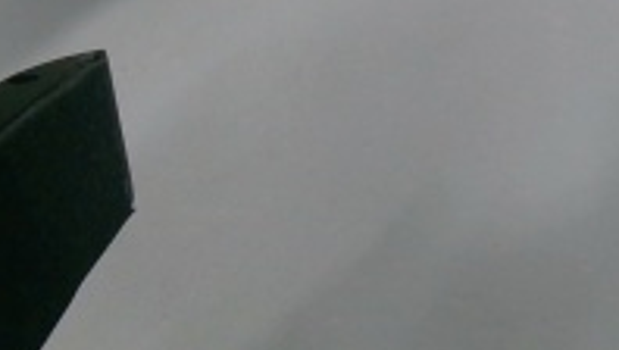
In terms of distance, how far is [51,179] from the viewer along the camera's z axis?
0.276ft

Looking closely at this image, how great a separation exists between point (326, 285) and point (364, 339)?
0.01 metres

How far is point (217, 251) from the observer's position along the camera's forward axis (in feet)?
0.49

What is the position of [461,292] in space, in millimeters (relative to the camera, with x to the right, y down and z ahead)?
(30, 23, 133)

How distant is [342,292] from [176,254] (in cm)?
3.8

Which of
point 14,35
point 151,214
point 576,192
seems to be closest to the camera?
point 576,192

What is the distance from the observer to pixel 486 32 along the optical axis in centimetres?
15.6

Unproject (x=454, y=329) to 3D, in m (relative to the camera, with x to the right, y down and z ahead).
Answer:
(0.028, 0.029, 0.130)

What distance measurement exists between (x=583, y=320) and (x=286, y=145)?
0.240 feet

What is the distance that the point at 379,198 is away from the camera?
145 mm

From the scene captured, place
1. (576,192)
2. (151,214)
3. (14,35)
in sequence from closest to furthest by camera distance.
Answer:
(576,192) → (151,214) → (14,35)

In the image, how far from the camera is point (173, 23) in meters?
0.18

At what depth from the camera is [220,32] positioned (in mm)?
176

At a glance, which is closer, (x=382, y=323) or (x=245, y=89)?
(x=382, y=323)

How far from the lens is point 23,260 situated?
8.0 centimetres

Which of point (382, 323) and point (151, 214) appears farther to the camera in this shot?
point (151, 214)

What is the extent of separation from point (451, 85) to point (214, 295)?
0.224 feet

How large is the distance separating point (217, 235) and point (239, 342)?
2.3 cm

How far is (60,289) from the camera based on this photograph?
8.7cm

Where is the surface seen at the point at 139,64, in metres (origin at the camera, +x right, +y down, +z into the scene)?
(-0.043, -0.029, 0.179)

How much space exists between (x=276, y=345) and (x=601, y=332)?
0.202 ft

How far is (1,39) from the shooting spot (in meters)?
0.20

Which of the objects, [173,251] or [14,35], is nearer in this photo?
[173,251]
